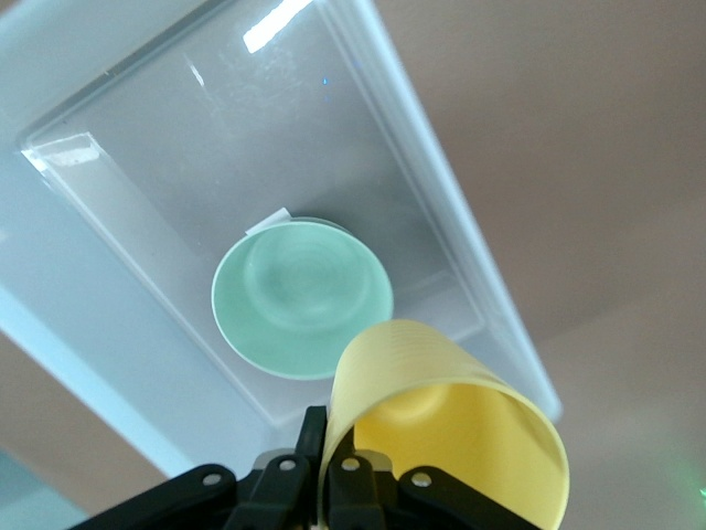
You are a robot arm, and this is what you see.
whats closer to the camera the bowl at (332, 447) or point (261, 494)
Point (261, 494), I think.
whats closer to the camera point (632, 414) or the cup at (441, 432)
The cup at (441, 432), I think.
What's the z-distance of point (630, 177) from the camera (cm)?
I'd estimate 30.5 cm.
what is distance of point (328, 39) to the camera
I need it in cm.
It's roughly 25.9 cm from the lens.
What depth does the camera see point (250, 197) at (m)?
Estimated at 0.302 m.
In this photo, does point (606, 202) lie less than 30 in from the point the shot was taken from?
Yes
